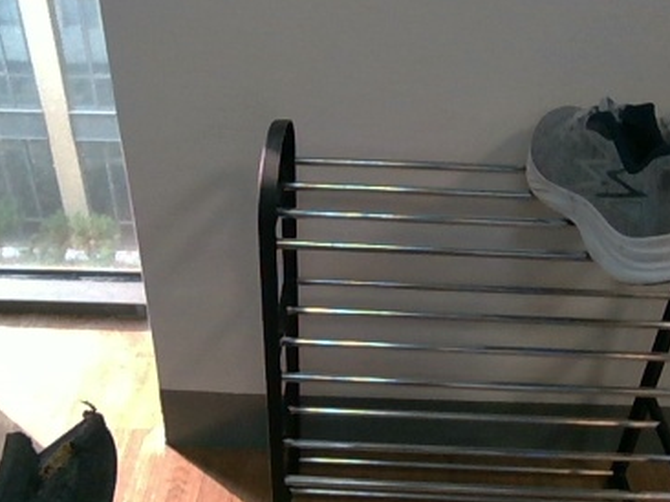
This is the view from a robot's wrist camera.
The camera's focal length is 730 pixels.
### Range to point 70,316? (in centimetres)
131.2 cm

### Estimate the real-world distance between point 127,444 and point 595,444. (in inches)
26.0 in

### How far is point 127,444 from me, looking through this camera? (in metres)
1.031 m

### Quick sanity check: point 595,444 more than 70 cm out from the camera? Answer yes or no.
Yes

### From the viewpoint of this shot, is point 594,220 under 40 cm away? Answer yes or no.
No

